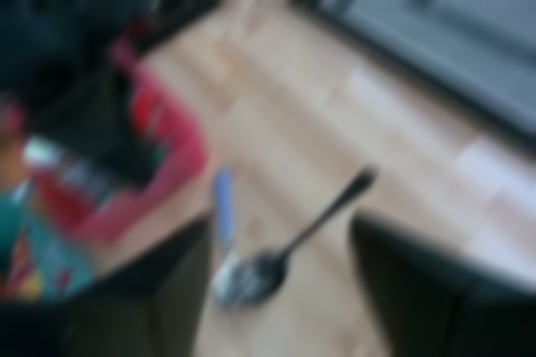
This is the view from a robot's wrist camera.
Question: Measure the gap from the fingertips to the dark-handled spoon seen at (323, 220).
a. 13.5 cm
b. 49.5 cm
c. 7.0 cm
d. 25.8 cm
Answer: d

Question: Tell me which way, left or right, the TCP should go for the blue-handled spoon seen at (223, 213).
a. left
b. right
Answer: a

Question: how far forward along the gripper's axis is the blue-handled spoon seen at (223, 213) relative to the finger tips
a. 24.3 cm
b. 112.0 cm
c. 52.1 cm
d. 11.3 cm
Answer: a

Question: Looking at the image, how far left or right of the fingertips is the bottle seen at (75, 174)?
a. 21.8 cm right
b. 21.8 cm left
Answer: b

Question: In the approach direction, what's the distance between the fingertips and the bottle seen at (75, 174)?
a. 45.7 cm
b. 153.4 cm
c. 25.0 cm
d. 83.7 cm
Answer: c

